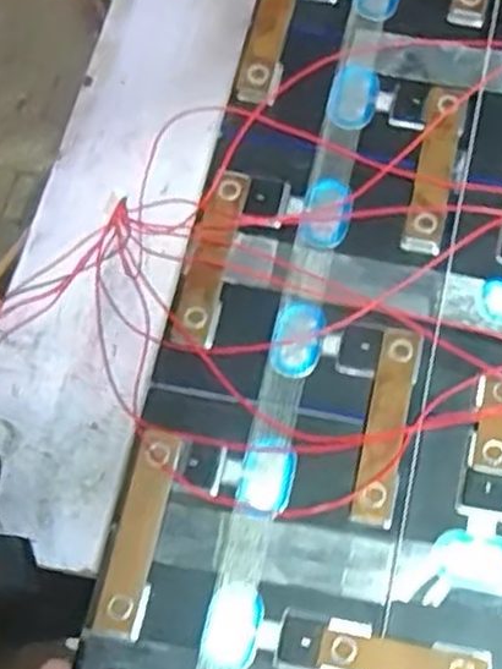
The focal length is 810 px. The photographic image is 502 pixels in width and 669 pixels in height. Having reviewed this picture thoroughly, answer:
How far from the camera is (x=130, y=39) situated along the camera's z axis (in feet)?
2.810

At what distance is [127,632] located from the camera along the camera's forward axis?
0.393 meters

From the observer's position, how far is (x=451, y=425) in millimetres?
416

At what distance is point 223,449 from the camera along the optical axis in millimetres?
428

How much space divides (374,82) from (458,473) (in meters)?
0.247

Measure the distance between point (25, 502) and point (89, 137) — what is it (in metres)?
0.339

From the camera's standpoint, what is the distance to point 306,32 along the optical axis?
1.768 feet

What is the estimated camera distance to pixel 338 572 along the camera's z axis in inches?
15.52

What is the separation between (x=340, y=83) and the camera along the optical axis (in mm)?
521

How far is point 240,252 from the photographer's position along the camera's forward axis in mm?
474

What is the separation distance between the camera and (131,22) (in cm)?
87.0

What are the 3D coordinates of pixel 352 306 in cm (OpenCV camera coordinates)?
(5.6, -1.4, 44.5)

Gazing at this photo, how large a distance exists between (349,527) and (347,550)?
1.2 centimetres

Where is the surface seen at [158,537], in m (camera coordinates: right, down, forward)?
(-0.046, 0.105, 0.414)

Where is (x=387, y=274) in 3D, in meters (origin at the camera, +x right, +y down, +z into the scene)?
(0.079, -0.032, 0.464)

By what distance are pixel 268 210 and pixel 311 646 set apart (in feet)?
0.806

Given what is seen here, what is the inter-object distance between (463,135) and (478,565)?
0.831 ft

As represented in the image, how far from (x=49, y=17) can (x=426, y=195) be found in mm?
1563
